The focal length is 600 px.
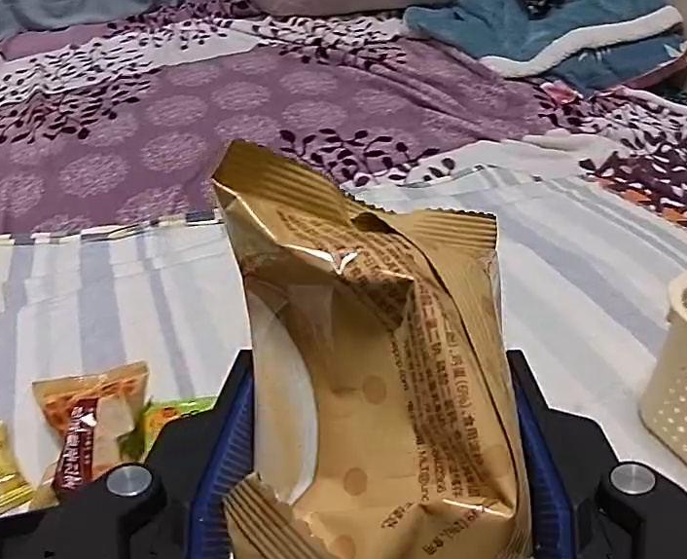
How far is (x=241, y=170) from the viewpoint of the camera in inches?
3.97

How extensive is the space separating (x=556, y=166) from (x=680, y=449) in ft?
1.785

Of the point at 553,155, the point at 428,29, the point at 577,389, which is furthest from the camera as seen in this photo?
the point at 428,29

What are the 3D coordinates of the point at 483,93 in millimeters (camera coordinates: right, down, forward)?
(233, -308, 949)

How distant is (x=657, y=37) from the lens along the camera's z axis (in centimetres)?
104.1

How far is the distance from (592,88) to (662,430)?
0.860 metres

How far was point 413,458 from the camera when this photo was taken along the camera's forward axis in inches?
3.51

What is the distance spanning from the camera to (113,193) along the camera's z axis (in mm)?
712

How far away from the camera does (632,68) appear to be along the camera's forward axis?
103.3 cm

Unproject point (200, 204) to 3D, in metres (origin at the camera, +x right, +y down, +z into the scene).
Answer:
(-0.172, -0.089, 0.704)

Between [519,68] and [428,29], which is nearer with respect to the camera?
[519,68]

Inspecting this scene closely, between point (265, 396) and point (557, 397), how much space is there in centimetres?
33.6

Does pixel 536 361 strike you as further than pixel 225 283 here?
No

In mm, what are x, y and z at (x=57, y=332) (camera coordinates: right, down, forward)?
(-230, 47, 444)

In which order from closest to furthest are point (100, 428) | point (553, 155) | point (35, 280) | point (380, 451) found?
point (380, 451) < point (100, 428) < point (35, 280) < point (553, 155)

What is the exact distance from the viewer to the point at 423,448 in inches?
3.52

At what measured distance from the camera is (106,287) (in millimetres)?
494

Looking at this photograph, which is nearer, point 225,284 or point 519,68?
point 225,284

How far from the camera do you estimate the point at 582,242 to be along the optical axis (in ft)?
1.782

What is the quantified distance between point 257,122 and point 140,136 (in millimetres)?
176

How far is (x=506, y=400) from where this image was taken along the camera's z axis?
9.3 centimetres

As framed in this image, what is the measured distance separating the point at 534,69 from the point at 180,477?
110.9 cm

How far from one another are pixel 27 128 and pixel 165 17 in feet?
1.599
